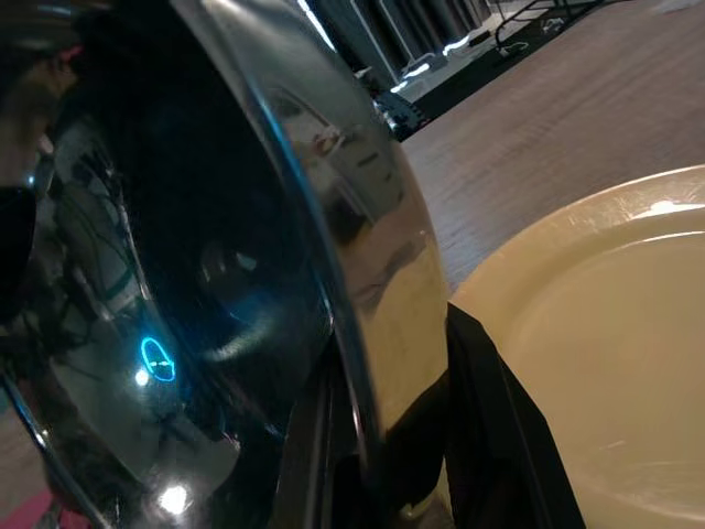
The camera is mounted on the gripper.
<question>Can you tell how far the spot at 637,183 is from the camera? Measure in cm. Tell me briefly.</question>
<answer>It's about 22.6 cm away.</answer>
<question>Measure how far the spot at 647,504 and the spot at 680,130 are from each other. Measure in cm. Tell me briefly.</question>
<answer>Around 24.4 cm.</answer>
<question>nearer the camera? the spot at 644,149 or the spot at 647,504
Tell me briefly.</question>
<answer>the spot at 647,504</answer>
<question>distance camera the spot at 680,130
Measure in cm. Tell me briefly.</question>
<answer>Somewhere near 27.9 cm.</answer>
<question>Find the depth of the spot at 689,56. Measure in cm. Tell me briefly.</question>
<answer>Roughly 34.5 cm from the viewpoint.</answer>
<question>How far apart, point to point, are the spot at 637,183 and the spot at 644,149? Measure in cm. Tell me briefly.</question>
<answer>Somewhere around 7.9 cm.</answer>
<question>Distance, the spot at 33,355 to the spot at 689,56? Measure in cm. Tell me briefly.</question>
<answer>Roughly 46.2 cm in a straight line.</answer>
